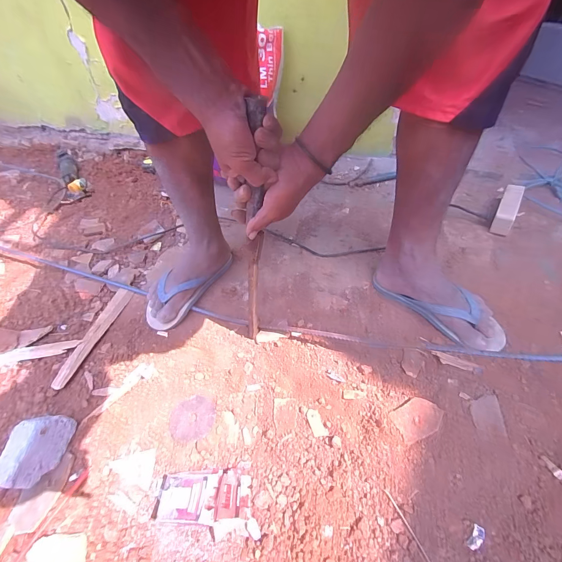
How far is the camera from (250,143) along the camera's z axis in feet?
1.192

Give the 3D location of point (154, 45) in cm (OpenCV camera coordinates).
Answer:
(-12.6, -23.3, 30.5)

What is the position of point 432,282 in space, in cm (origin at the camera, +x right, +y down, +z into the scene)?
(28.4, 0.3, 58.0)

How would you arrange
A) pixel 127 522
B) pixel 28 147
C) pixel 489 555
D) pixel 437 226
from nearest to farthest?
pixel 489 555, pixel 127 522, pixel 437 226, pixel 28 147

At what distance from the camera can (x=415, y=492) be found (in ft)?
1.339

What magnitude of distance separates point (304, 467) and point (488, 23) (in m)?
0.612

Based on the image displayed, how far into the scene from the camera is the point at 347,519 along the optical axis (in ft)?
1.298

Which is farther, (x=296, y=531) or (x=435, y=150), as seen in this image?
(x=435, y=150)

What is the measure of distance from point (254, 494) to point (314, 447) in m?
0.105

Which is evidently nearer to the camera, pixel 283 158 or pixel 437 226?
pixel 283 158

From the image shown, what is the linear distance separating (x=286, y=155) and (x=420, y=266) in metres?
0.340

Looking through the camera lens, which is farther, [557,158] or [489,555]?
[557,158]

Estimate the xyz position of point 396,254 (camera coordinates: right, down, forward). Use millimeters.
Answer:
(222, -51, 593)

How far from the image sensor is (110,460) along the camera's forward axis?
47.8cm

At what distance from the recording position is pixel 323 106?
376 mm

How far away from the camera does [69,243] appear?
0.923 metres

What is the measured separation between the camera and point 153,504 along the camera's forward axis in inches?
17.56

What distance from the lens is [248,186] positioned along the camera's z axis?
414 mm

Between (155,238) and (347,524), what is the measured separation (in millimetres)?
824

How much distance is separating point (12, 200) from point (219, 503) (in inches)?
53.47

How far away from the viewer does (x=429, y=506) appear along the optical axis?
0.396m

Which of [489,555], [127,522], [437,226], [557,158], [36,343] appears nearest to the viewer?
[489,555]

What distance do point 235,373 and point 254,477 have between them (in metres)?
0.173
